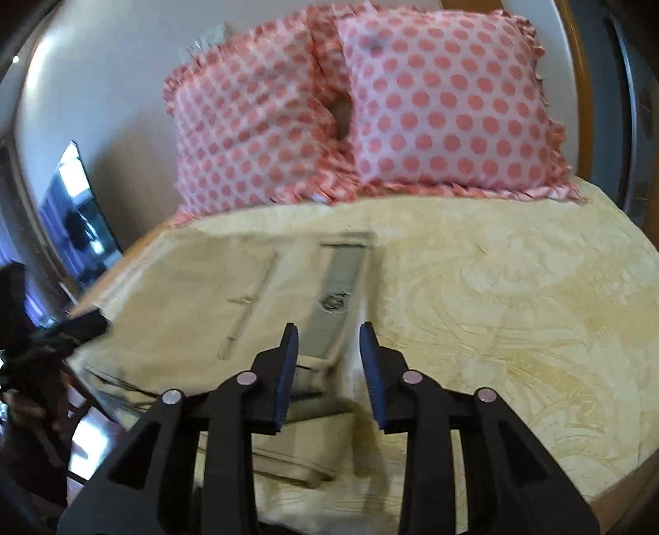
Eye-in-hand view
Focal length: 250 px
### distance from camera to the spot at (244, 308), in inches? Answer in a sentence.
That's 8.2 inches.

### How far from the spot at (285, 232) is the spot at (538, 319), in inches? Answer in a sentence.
That's roughly 13.1 inches.

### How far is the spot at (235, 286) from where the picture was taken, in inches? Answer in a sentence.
I'd say 9.2 inches.

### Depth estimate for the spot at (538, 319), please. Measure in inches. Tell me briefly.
Approximately 5.6 inches.

